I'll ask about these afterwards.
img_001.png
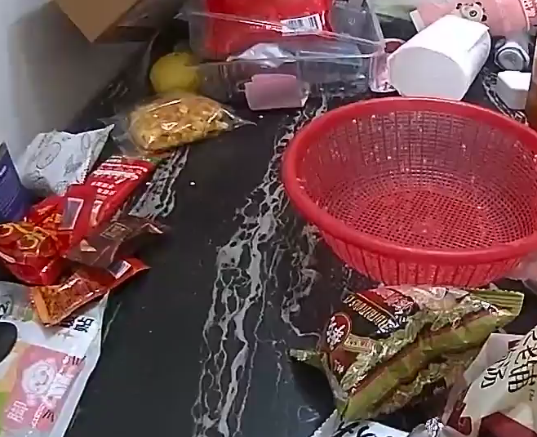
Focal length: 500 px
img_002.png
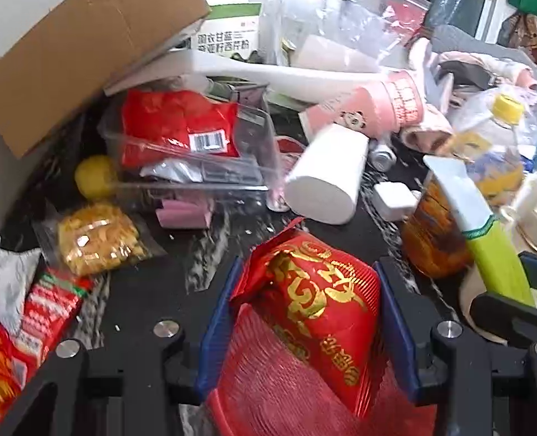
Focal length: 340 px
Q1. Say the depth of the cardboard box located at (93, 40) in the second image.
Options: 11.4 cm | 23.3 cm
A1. 23.3 cm

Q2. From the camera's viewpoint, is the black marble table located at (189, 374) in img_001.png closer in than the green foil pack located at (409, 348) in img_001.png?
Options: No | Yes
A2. No

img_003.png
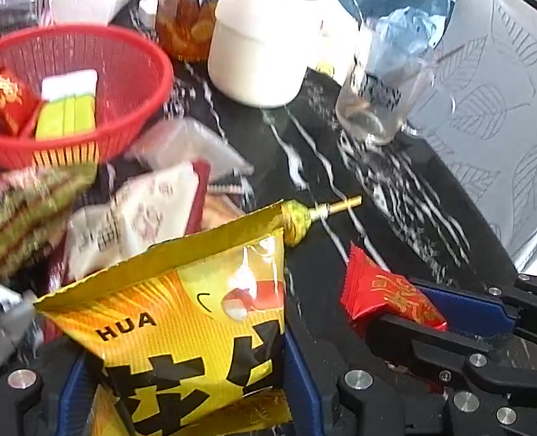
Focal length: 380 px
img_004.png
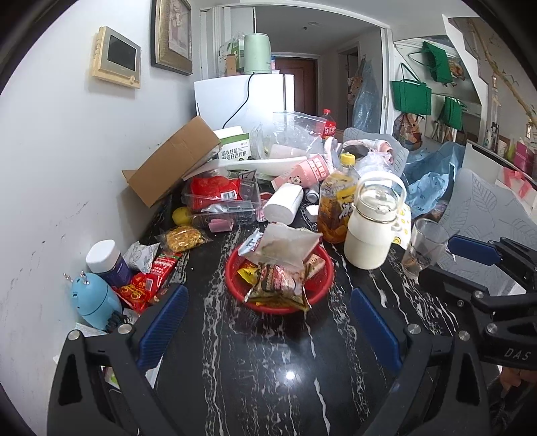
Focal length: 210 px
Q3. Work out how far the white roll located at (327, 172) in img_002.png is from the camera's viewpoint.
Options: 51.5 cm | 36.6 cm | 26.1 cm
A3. 36.6 cm

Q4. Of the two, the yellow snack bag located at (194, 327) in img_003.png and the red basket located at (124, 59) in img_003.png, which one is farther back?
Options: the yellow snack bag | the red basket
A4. the red basket

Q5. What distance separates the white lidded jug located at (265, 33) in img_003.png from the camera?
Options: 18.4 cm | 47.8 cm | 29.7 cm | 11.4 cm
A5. 29.7 cm

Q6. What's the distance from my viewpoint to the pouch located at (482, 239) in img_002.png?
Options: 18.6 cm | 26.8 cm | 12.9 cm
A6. 12.9 cm

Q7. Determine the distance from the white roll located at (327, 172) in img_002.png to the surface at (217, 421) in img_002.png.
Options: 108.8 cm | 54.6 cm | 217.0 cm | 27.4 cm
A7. 27.4 cm

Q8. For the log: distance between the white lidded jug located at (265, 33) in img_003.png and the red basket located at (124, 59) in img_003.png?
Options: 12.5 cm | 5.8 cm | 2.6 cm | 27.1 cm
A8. 12.5 cm

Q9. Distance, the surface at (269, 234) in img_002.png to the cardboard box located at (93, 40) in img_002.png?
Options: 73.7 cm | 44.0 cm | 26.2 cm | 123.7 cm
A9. 26.2 cm

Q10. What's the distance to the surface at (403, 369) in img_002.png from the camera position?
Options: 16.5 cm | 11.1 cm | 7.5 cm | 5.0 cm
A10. 7.5 cm

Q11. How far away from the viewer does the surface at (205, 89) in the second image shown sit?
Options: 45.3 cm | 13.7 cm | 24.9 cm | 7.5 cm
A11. 45.3 cm

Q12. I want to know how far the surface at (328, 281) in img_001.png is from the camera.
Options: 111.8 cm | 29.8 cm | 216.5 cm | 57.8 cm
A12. 29.8 cm

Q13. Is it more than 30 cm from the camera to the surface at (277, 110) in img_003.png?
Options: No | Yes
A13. Yes

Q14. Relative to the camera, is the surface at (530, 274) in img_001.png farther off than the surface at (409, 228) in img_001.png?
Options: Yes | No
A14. No

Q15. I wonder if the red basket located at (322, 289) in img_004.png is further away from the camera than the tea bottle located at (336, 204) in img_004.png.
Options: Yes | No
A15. No

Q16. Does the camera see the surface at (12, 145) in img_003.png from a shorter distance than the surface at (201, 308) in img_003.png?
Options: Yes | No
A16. No

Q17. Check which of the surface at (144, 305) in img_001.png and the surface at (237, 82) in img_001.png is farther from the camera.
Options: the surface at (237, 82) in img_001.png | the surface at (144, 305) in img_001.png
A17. the surface at (237, 82) in img_001.png

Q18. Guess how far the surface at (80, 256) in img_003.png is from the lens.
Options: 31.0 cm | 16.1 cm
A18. 16.1 cm

